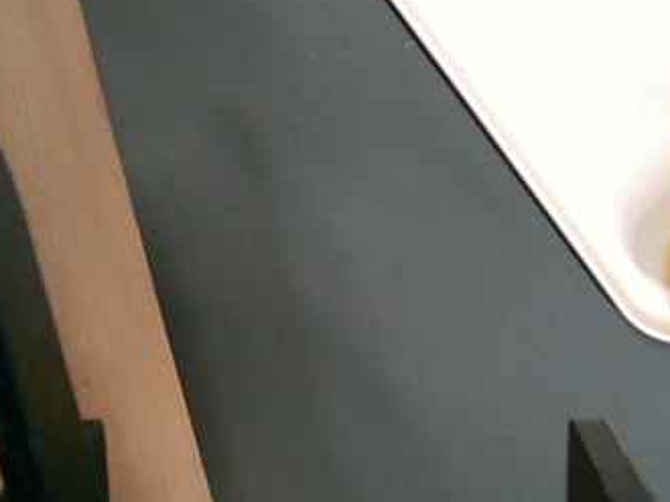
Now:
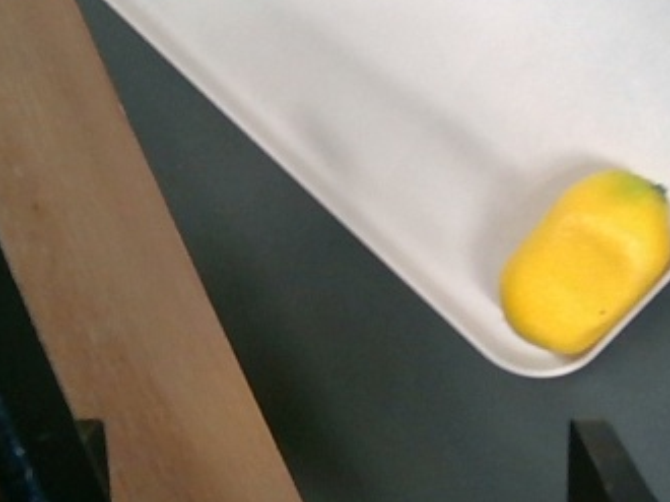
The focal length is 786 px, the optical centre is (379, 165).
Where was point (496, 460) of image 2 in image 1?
[593, 414]
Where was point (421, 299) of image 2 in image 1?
[559, 247]
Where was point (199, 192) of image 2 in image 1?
[336, 89]
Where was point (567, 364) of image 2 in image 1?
out of view
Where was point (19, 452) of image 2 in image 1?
on the gripper
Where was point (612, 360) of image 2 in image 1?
out of view
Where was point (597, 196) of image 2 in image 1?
out of view
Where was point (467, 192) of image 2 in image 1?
[641, 150]
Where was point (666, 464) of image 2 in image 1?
out of view
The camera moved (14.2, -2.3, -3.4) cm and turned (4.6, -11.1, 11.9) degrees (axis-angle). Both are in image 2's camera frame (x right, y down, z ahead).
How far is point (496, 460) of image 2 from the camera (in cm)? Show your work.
Same point in image 1: (593, 414)
Lens distortion: small
Corrected for the turn = (593, 414) rotated by (-4.6, 11.1, -11.9) degrees = (837, 437)
Parallax in x = 837 − 496 = 341 px
Pixels from centre = 837 − 379 = 458 px
Depth = (focal length × move right − pixels from centre × move ahead) / parallax = (786 × 14.2 − 458 × (-3.4)) / 341 = (11161.2 − (-1557.2)) / 341 = 12718.4 / 341 = 37.3 cm
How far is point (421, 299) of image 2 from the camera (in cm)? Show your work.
Same point in image 1: (559, 247)
Lens distortion: small
Corrected for the turn = (559, 247) rotated by (-4.6, 11.1, -11.9) degrees = (752, 260)
Parallax in x = 752 − 421 = 331 px
Pixels from centre = 752 − 379 = 373 px
Depth = (focal length × move right − pixels from centre × move ahead) / parallax = (786 × 14.2 − 373 × (-3.4)) / 331 = (11161.2 − (-1268.2)) / 331 = 12429.4 / 331 = 37.6 cm
